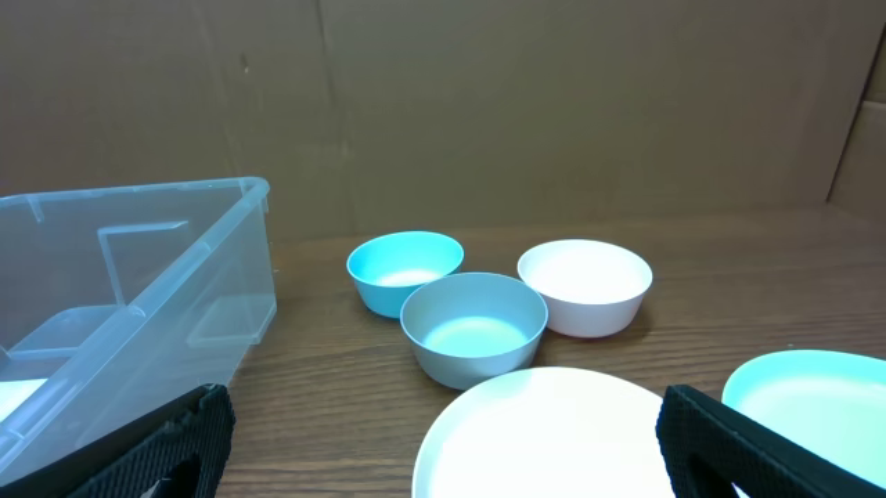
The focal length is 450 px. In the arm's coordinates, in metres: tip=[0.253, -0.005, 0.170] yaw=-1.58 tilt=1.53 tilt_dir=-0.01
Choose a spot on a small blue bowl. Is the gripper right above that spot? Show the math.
Small blue bowl: at (404, 257)
Going straight down, the gripper lands: below the picture
Error right in the picture ≈ -0.052 m
Error up in the picture ≈ 0.386 m
Picture right, in the arm's axes = (cos(yaw), sin(yaw)) = (cos(-1.58), sin(-1.58)) = (-0.009, -1.000)
Picture up, in the arm's axes = (-sin(yaw), cos(yaw)) = (1.000, -0.009)
Move = error right * picture right + error up * picture up = -0.052 * (-0.009, -1.000) + 0.386 * (1.000, -0.009) = (0.386, 0.049) m
Target = tip + move = (0.253, -0.005) + (0.386, 0.049) = (0.639, 0.044) m
Distance to move = sqrt(0.386^2 + 0.049^2) = 0.389 m
Lined up (within 0.02 m)? 0.389 >= 0.02, so no
